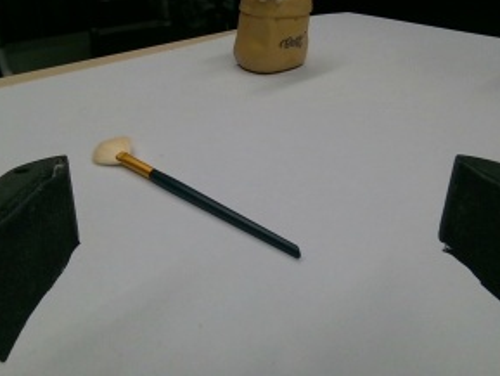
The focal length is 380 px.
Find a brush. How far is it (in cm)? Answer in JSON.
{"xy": [199, 198], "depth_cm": 21.9}
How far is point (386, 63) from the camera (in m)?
0.448
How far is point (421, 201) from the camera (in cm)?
22.4
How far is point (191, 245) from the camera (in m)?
0.193
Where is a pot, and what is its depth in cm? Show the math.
Pixel: (274, 30)
Opposite edges: (239, 16), (309, 24)
Apparent size = sqrt((309 - 239)^2 + (24 - 16)^2) = 70 px
True size: about 7.6 cm
Depth = focal length * true size / apparent size = 380 * 7.6 / 70 = 41.3 cm
